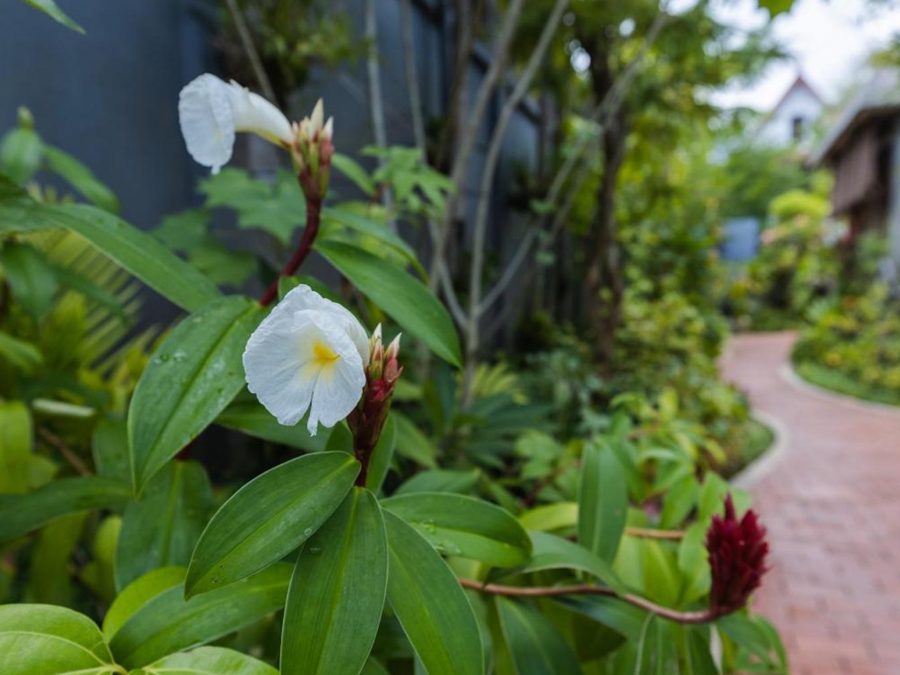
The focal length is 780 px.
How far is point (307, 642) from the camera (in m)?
0.35
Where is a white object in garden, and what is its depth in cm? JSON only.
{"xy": [307, 359], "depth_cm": 37.7}
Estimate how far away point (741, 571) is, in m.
0.51
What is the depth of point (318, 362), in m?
0.38
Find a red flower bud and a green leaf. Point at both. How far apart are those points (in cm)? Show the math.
Red flower bud: at (735, 558), depth ≈ 50.9 cm
Green leaf: at (331, 613), depth ≈ 35.9 cm
Offset in the image plane ≈ 23.2 cm
Depth offset = 50.9 - 35.9 = 15.0 cm
Total distance = √(offset in the image plane² + depth offset²) = √(23.2² + 15.0²) = 27.6 cm
